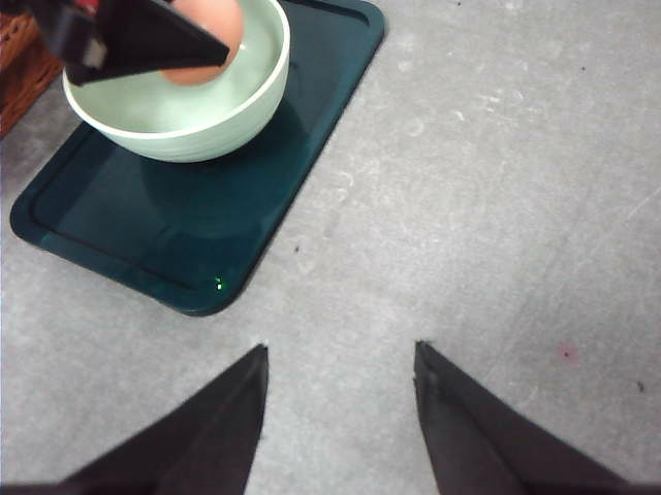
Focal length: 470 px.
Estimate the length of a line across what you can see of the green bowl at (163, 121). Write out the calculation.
Physical size: about 11.0 cm
Opposite edges: (101, 132), (289, 53)
Apparent size = sqrt((289 - 101)^2 + (132 - 53)^2) = 204 px
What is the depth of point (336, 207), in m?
0.291
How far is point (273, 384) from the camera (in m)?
0.247
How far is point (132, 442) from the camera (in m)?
0.078
